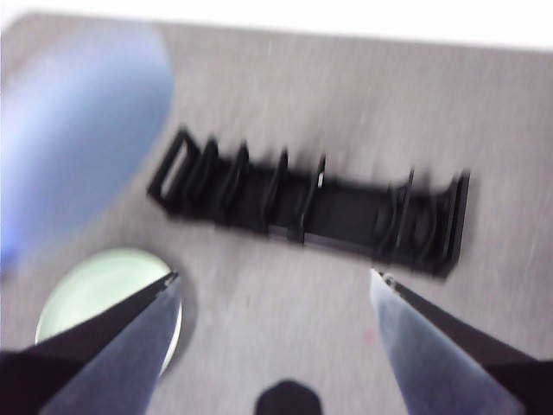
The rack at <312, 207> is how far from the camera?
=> 22.0 inches
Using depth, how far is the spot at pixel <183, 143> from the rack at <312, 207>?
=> 10.0 inches
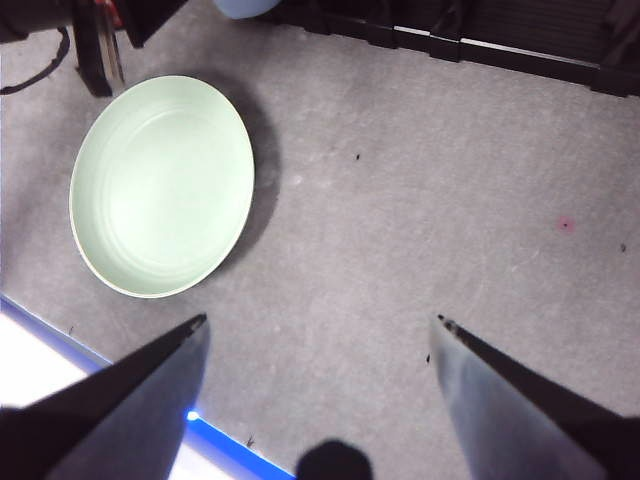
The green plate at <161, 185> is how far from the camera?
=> 16.9 inches
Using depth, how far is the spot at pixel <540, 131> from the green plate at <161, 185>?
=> 12.9 inches
